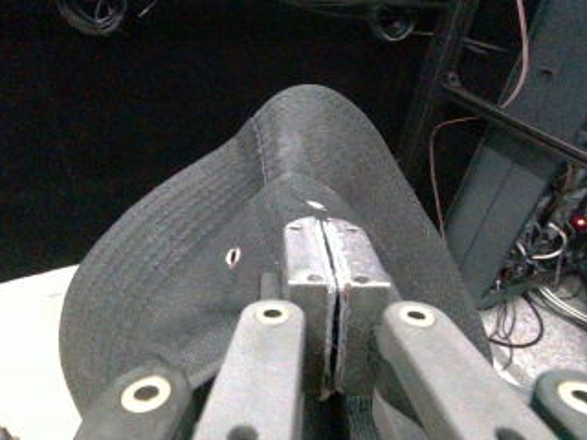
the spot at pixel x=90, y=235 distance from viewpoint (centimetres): 122
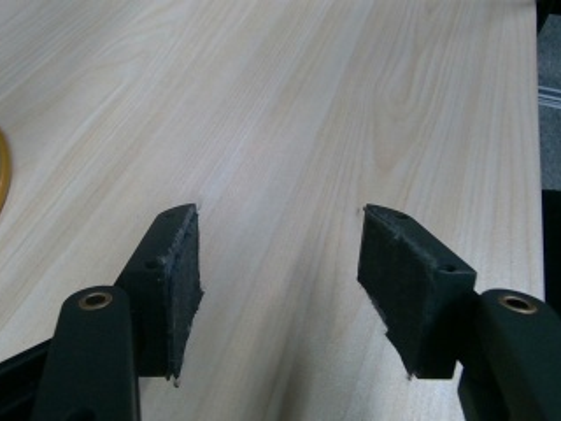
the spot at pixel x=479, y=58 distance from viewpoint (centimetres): 25
